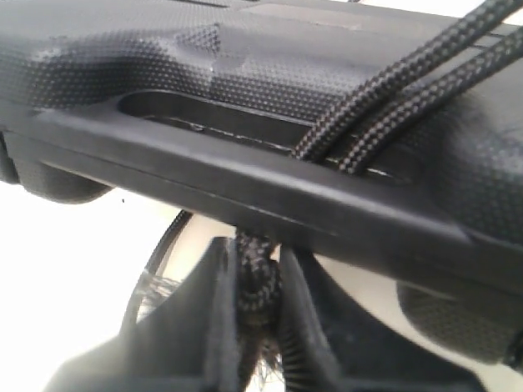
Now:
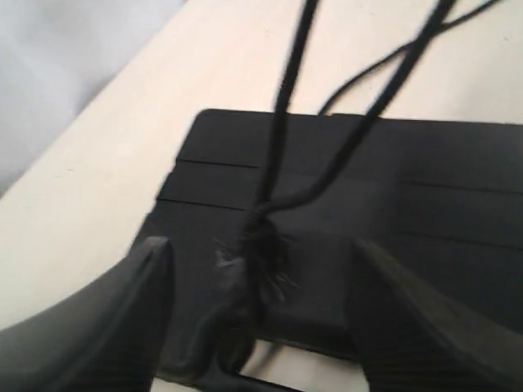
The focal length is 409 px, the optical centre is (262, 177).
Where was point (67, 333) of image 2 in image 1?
on the gripper
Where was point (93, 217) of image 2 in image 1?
hidden
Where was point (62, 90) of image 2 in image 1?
out of view
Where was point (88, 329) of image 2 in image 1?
on the gripper
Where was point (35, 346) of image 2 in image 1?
on the gripper
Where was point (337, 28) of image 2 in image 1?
out of view
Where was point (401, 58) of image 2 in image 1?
out of view
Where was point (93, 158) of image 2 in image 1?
hidden
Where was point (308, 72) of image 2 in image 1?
out of view
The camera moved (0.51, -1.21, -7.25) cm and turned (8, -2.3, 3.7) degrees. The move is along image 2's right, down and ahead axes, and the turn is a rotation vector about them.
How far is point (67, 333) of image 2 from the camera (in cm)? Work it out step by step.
Same point in image 1: it moves with the camera, so can't triangulate
Estimated depth ≈ 6.7 cm
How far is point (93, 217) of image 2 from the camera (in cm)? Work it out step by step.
Same point in image 1: hidden, so can't triangulate
Estimated depth ≈ 41.0 cm
